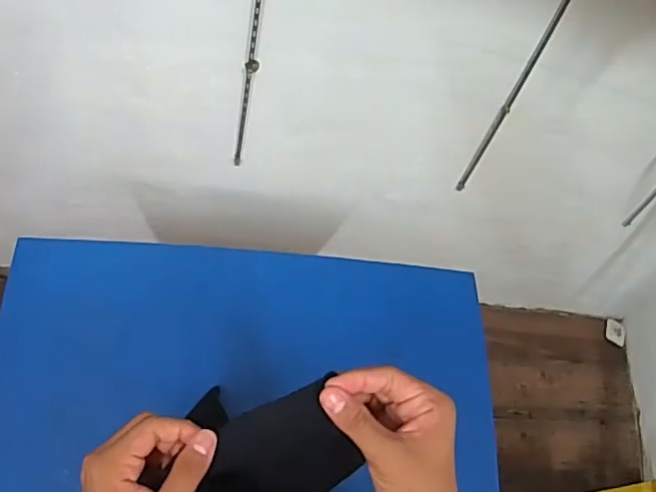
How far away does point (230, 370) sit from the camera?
2.501 ft

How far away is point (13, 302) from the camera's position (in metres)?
0.728

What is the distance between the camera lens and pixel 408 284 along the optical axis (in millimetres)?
932

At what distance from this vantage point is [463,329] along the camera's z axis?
0.890m

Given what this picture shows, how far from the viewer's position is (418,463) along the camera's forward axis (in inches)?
16.23

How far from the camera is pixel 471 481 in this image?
2.557ft

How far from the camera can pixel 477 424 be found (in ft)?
2.679

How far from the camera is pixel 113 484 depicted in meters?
0.369
